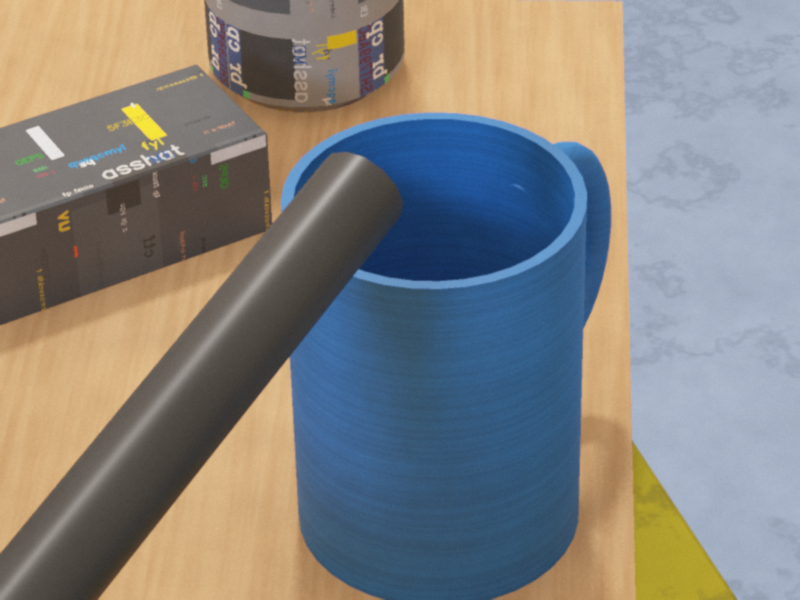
1. Is the mug at (x=452, y=366) more distant from the camera than 40 cm? Answer yes or no.
yes
2. distance from the point at (x=103, y=465) to the point at (x=376, y=146)? Measure in centimeters.
17.0
3. What's the depth of the point at (x=376, y=146) in this frame? Measure in centimeters.
72.5
4. Is the point at (x=718, y=429) more in the foreground than the point at (x=318, y=467)? Answer yes or no.
no
